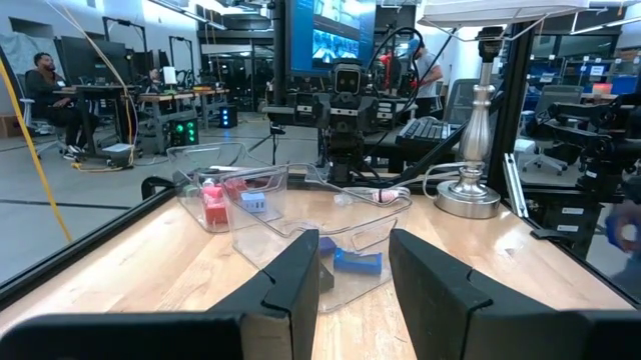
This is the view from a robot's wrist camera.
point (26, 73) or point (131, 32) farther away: point (131, 32)
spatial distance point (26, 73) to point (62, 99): 0.42m
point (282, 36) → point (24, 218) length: 2.78m
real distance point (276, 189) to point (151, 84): 4.77m
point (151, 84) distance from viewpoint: 4.55m
